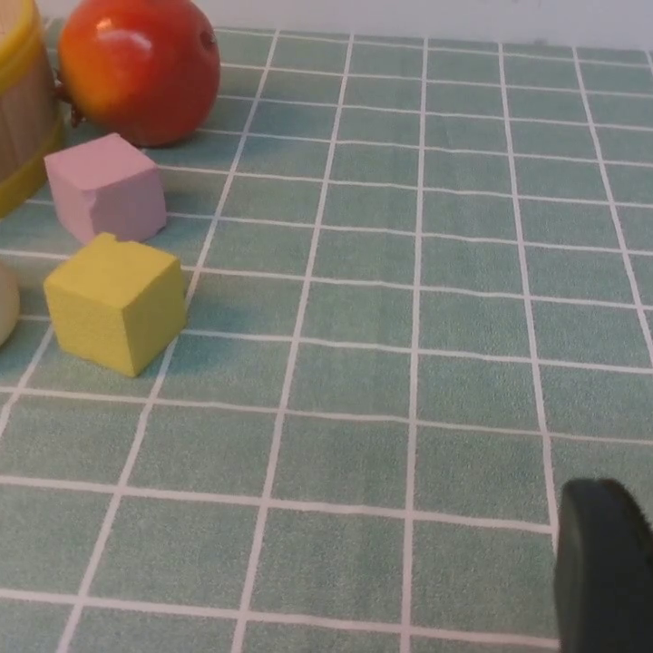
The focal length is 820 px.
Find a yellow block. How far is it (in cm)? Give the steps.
Location: (115, 288)
Edge pixels: (48, 275), (182, 328)
Size in the image = √((182 - 48)² + (328 - 275)²) = 144 px
True size ≈ 5.3 cm
Depth = focal length × true size / size in the image = 820 × 5.3 / 144 = 30.2 cm
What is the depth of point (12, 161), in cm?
37.5
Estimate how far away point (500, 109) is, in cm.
47.7
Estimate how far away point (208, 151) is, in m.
0.430
